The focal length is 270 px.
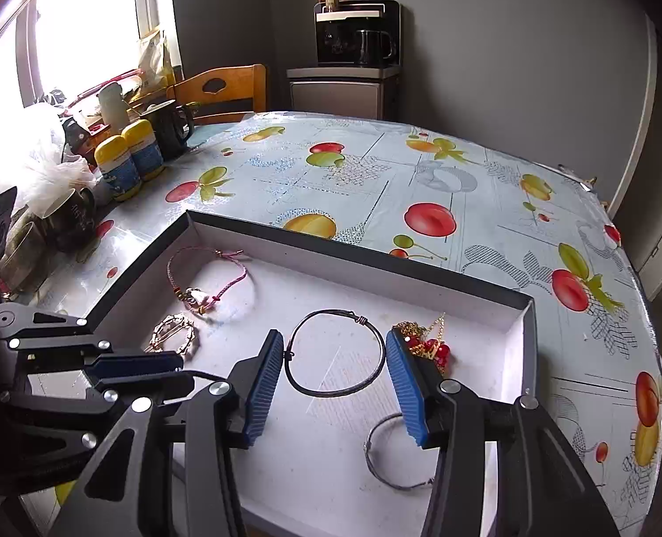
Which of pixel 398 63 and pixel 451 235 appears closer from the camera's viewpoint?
pixel 451 235

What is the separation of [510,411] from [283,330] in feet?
0.482

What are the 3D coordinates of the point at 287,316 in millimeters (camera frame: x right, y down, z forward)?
(-30, 34, 188)

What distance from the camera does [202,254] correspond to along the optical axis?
0.781 ft

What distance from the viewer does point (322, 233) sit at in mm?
252

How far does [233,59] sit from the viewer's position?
3.024 ft

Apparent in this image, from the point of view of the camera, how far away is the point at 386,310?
187 millimetres

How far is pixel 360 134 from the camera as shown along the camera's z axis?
1.413 ft

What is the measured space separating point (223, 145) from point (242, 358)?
1.409 ft

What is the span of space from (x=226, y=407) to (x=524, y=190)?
41.9 centimetres

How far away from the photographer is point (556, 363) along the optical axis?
143 millimetres

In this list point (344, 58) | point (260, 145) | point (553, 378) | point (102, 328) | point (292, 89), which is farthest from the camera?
point (344, 58)

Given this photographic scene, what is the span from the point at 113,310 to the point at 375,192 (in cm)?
28.9

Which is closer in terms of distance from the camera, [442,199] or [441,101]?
[442,199]

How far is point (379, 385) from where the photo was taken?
0.492ft

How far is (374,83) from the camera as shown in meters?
0.809

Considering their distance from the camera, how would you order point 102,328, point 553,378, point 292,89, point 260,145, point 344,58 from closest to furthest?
1. point 553,378
2. point 102,328
3. point 260,145
4. point 292,89
5. point 344,58

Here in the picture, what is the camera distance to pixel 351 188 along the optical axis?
30.4 cm

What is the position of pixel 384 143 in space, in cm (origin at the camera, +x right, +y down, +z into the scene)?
(8.7, -20.4, 40.2)

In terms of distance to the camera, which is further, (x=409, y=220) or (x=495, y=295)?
(x=409, y=220)

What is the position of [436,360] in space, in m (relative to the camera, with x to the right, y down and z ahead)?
(0.065, 0.057, 0.152)

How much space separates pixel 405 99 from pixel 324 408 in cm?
133.6

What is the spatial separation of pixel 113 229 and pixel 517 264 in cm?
49.9
